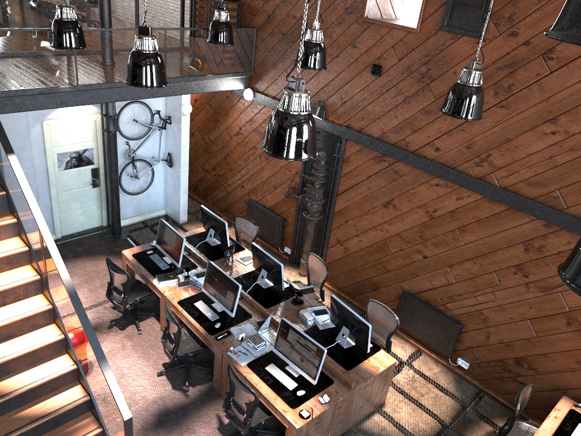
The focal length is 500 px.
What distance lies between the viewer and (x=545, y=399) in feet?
21.4

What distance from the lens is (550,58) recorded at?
5.49 metres

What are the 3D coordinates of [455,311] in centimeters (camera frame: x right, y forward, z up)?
(236, 718, -134)

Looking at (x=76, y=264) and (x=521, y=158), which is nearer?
(x=521, y=158)

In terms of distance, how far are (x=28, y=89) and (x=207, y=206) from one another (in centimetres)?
503

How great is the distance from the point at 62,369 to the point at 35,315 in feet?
2.10

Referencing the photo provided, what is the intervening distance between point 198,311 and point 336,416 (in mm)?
2255

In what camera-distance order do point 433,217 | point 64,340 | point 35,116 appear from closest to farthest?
point 64,340, point 433,217, point 35,116

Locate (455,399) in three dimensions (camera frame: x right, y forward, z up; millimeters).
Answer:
(2278, 6953, -2505)

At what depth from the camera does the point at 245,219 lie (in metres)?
8.65

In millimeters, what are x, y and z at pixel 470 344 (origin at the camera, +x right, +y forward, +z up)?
(2558, 7146, -1801)

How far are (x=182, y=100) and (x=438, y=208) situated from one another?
498cm

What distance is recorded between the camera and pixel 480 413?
6.78 metres

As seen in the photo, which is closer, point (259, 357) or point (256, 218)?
point (259, 357)

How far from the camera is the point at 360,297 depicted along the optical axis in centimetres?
848

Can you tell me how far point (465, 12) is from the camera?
6032 mm

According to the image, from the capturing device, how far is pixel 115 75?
7233 millimetres

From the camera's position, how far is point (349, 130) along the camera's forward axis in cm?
768

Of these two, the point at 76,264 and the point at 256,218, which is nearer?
the point at 76,264

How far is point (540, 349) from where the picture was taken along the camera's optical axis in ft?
21.0

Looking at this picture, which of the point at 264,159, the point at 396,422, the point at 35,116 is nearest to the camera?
the point at 396,422

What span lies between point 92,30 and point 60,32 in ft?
2.31

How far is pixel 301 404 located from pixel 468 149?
12.3 ft
